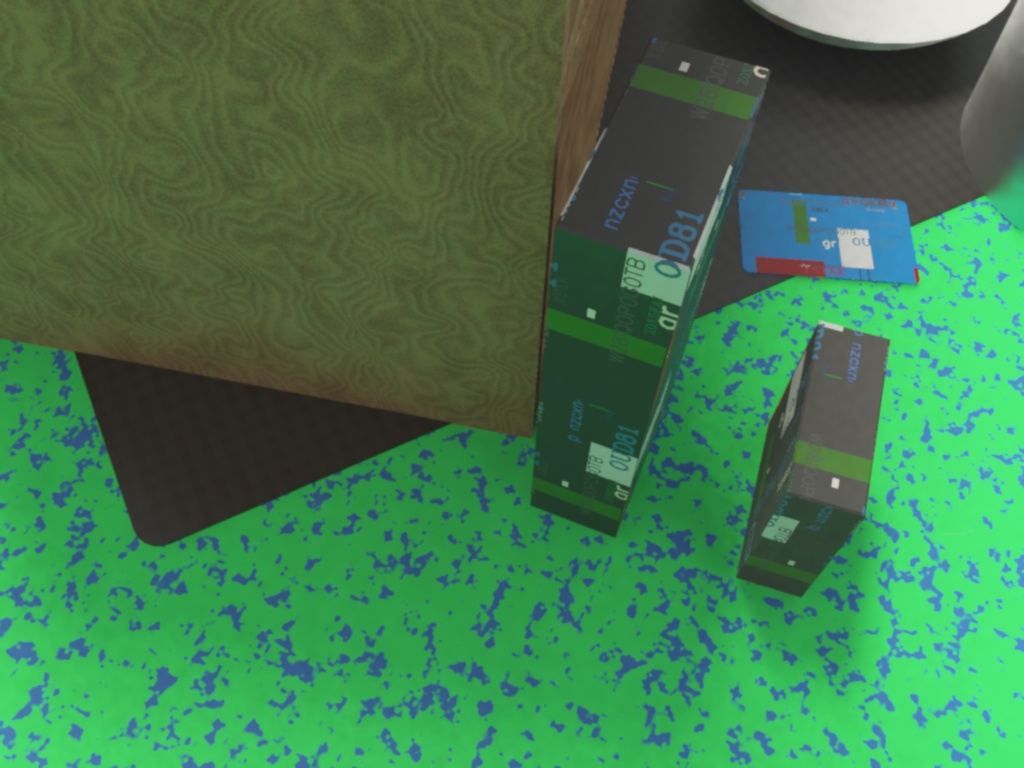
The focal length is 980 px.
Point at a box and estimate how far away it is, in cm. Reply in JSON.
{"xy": [635, 274], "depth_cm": 26.2}
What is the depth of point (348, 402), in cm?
43.3
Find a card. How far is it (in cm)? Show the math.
Pixel: (826, 237)
Edges: (740, 231), (913, 243)
Span in pixels = √((913 − 740)² + (243 − 231)²) = 173 px
Real span ≈ 8.6 cm
Depth = focal length × real span / span in pixels = 980 × 8.6 / 173 = 48.7 cm
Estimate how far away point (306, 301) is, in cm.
37.2
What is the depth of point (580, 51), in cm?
53.3
